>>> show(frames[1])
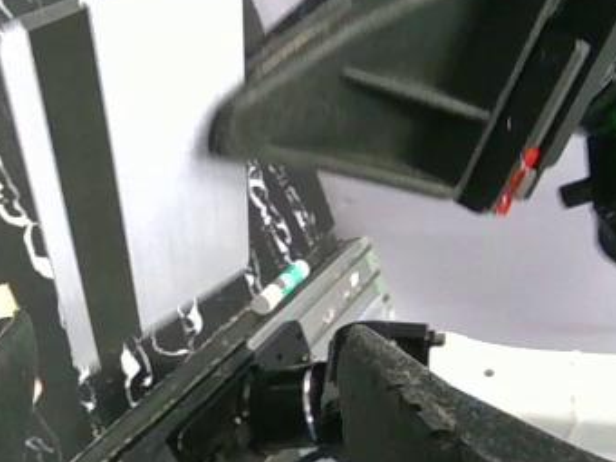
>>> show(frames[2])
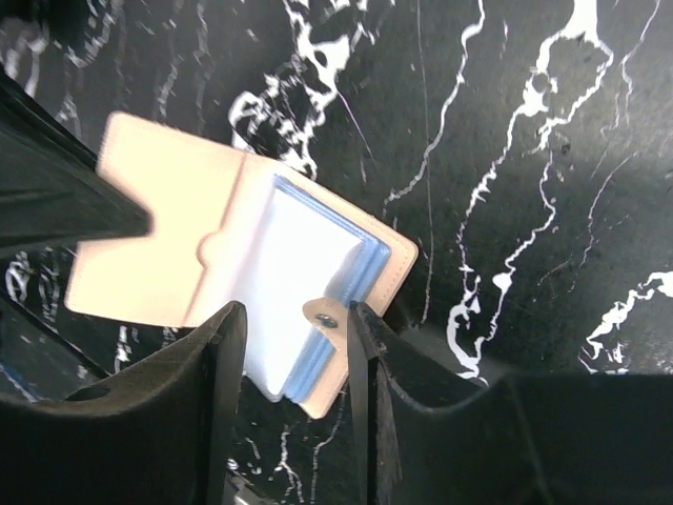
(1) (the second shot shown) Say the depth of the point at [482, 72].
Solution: 18 cm
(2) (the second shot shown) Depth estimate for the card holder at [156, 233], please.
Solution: 20 cm
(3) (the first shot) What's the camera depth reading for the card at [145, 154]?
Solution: 16 cm
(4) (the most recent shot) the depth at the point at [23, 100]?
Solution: 18 cm
